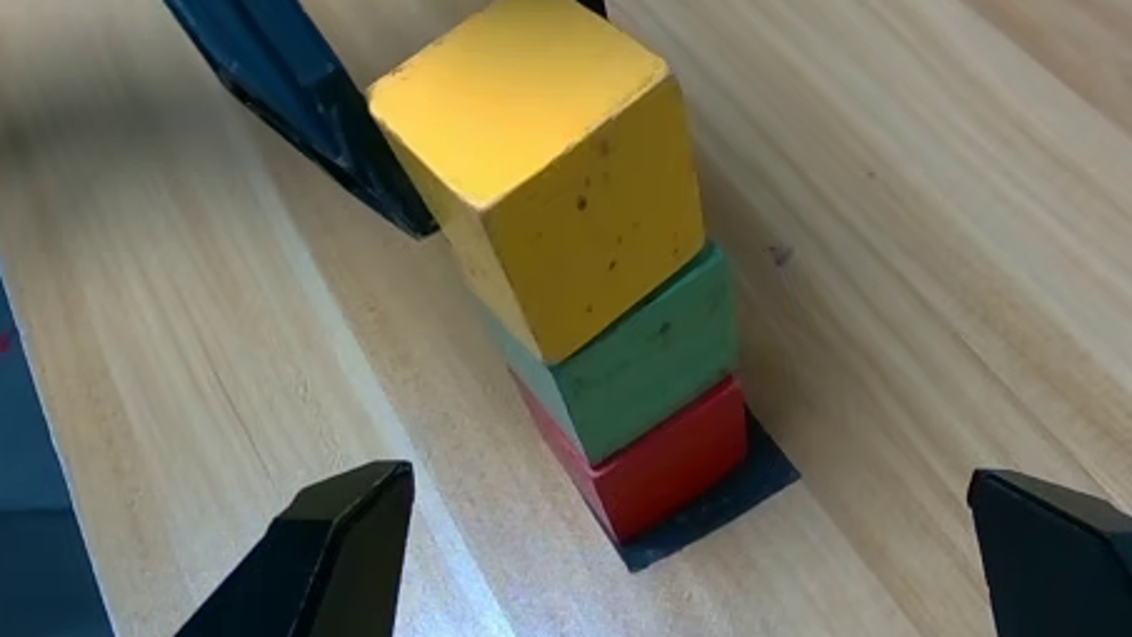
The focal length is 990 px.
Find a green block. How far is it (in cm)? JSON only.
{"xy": [668, 350], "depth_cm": 20.1}
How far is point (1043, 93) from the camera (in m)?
0.30
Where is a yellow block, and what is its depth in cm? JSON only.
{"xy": [536, 126], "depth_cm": 15.7}
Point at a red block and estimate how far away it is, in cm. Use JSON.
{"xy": [690, 450], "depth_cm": 23.4}
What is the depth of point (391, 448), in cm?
27.5
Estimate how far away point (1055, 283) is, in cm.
26.8
